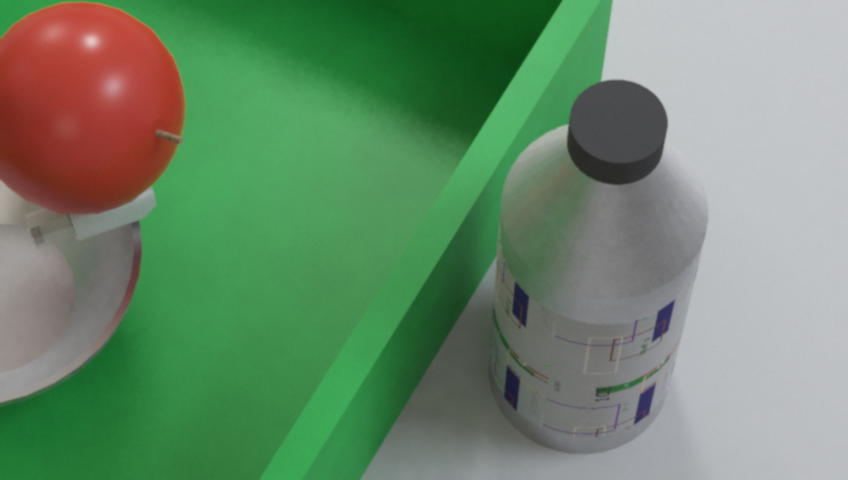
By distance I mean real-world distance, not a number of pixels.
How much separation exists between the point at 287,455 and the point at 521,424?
4.46 inches

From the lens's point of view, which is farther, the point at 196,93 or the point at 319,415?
the point at 196,93

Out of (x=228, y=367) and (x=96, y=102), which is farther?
(x=228, y=367)

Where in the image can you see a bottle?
(594, 273)

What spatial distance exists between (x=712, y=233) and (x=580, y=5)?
0.107 meters

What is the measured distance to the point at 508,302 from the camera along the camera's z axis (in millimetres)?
772

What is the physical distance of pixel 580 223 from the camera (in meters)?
0.719

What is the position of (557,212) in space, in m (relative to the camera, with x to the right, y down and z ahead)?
(0.042, -0.009, 0.723)

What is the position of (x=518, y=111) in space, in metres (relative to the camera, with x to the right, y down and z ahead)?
(0.034, -0.046, 0.820)

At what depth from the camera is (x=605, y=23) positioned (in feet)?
2.853

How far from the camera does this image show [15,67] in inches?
30.42

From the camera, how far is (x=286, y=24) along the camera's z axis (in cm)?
92.3

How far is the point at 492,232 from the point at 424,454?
0.086 meters

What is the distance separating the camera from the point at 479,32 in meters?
0.905

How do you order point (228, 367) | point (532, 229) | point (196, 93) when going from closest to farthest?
point (532, 229), point (228, 367), point (196, 93)

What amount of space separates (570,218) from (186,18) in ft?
0.858

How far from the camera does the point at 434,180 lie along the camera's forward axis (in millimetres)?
889

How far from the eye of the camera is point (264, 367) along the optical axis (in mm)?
849
